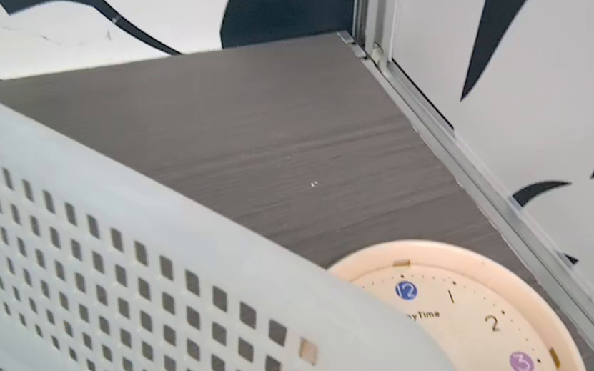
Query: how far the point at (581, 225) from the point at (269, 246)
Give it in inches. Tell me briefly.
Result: Measured in 3D, the distance from the point at (581, 225) to the point at (269, 246) is 10.5 inches.
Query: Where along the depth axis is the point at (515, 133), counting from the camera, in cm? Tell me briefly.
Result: The camera is separated from the point at (515, 133) by 36.2 centimetres.
